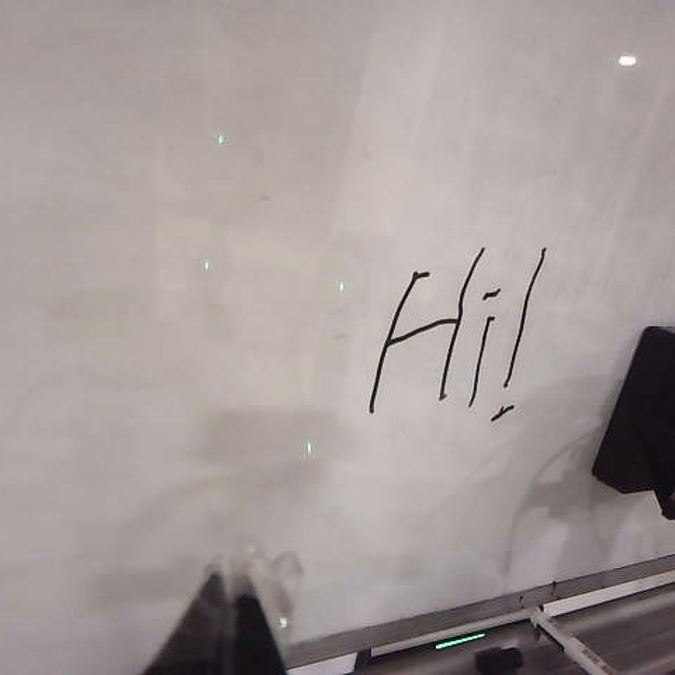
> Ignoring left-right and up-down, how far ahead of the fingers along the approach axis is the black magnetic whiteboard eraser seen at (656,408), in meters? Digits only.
0.236
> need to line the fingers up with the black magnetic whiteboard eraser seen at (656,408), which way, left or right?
right
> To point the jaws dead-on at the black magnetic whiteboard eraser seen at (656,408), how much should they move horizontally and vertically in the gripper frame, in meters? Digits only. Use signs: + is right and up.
(0.269, -0.072)
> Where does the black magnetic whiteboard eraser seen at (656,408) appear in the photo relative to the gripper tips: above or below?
above
